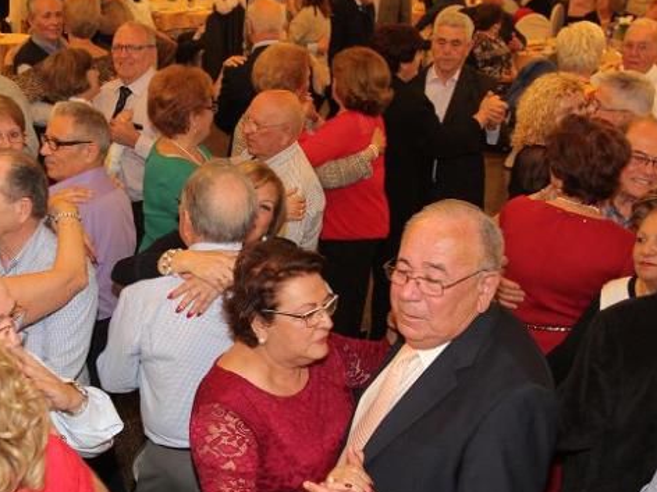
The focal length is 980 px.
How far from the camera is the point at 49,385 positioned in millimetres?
1882

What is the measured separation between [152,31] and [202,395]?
2.98 meters

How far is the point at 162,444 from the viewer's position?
243 cm

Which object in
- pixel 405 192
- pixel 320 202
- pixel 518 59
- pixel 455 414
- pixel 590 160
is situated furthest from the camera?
pixel 518 59

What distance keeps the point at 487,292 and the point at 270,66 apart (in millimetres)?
2340

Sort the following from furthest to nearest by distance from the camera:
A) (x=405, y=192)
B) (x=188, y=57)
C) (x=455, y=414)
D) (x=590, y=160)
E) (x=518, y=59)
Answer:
(x=518, y=59) → (x=188, y=57) → (x=405, y=192) → (x=590, y=160) → (x=455, y=414)

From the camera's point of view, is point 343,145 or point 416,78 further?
point 416,78

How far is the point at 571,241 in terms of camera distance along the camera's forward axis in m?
3.00

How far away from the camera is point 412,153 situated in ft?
15.1

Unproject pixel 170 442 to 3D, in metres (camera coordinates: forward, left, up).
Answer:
(2.42, 0.39, -0.49)

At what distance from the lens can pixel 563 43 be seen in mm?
4965

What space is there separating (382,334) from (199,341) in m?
2.48

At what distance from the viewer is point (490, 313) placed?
2.00m

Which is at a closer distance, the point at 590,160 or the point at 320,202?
the point at 590,160

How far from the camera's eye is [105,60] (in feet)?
15.8

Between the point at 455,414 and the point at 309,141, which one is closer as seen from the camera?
the point at 455,414

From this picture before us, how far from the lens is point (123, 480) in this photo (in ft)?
11.7

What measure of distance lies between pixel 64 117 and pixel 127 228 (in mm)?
409

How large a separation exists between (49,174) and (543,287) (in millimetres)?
1592

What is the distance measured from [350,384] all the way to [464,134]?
2.58 m

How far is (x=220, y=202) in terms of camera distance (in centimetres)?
244

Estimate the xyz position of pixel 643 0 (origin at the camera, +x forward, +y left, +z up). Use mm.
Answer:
(10242, -2990, 2347)

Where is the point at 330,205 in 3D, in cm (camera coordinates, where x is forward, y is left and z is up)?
(414, 0, 17)
